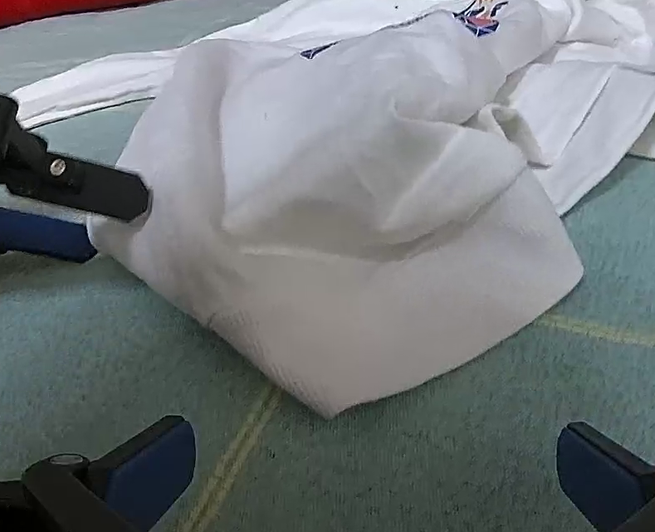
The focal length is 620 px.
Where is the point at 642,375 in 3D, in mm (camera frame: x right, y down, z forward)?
(102, 35, 180)

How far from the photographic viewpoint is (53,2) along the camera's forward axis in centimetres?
93.7

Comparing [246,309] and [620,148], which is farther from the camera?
[620,148]

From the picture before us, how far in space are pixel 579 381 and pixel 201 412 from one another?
0.123 metres

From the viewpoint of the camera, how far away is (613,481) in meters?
0.096

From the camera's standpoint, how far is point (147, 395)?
0.206 m

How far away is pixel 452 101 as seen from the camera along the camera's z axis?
8.61 inches

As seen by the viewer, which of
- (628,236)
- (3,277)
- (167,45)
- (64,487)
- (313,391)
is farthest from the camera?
(167,45)

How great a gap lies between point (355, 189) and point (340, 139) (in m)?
0.019

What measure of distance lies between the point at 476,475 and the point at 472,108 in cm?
13.6

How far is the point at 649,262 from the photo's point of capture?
221mm

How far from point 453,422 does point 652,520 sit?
0.113 metres

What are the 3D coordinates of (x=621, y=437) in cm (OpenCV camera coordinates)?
(8.6, 5.1, 16.4)

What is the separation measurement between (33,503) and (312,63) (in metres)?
0.245

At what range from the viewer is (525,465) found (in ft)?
0.537

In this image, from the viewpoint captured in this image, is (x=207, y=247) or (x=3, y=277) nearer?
(x=207, y=247)

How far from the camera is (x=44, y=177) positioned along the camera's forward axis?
0.192m

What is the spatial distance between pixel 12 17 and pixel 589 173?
1118 mm

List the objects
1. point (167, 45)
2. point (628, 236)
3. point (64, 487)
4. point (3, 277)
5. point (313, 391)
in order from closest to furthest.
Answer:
point (64, 487)
point (313, 391)
point (628, 236)
point (3, 277)
point (167, 45)

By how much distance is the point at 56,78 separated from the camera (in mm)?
514

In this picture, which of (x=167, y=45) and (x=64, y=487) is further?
(x=167, y=45)

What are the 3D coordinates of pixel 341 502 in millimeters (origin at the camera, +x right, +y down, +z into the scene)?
(3, 66, 165)

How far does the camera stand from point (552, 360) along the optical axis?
192 mm
